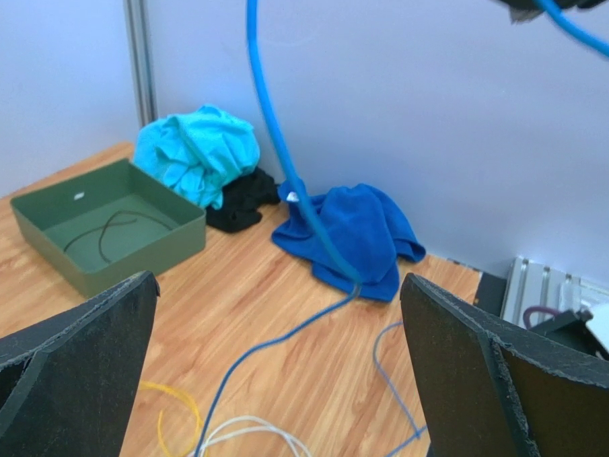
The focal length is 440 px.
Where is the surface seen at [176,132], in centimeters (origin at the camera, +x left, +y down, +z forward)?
(20.5, -15.3, 68.6)

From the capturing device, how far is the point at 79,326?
0.302 feet

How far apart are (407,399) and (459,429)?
1.281ft

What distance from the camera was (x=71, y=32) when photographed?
2.231 feet

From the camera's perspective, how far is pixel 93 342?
0.10 metres

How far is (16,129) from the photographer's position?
653mm

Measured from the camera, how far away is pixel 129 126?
86.4cm

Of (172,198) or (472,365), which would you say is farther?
(172,198)

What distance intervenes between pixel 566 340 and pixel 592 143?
31.1 centimetres

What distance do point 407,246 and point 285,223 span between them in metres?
0.18

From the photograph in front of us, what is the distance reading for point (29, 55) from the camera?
0.63 m

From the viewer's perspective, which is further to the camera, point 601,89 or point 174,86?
point 174,86

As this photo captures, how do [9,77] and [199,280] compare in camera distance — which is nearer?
[199,280]

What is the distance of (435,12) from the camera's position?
560mm

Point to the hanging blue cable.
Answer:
(336, 252)

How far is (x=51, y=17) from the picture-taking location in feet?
2.11

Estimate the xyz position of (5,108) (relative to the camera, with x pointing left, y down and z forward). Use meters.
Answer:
(0.449, -0.181, 0.625)

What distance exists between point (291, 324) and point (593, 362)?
461 millimetres
